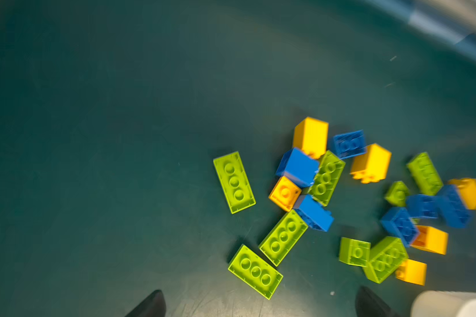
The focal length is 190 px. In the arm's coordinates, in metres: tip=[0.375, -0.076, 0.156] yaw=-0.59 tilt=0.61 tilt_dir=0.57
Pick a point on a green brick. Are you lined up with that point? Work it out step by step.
Green brick: at (255, 271)
Going straight down, the gripper lands at: (225, 239)
Gap right in the picture ~ 0.036 m
Gap up in the picture ~ -0.036 m
Picture right, in the arm's axes = (cos(yaw), sin(yaw)) = (cos(-0.59), sin(-0.59)) = (0.831, -0.556)
Picture up, in the arm's axes = (-sin(yaw), cos(yaw)) = (0.556, 0.831)
Move = gap right * picture right + gap up * picture up = 0.036 * (0.831, -0.556) + (-0.036) * (0.556, 0.831) = (0.010, -0.050) m
New position = tip + move = (0.375, -0.076) + (0.010, -0.050) = (0.385, -0.126) m
Length of the move = sqrt(0.010**2 + (-0.050)**2) = 0.051 m
Lined up (within 0.02 m)? 0.051 >= 0.02, so no
